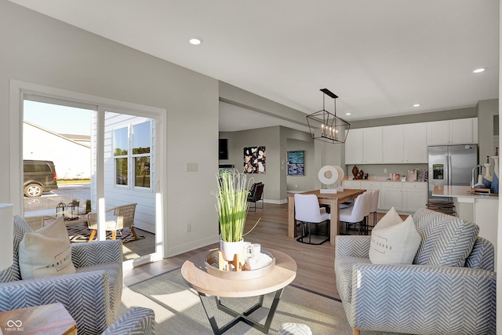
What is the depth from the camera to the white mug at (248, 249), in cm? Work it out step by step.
Opposite edges: (246, 241), (246, 260)
Physical span across the view ~ 13.6 cm
Span in the image = 260 - 241 = 19 px
Focal length ~ 280 px
Depth = focal length * physical span / span in the image = 280 * 13.6 / 19 = 200.4 cm
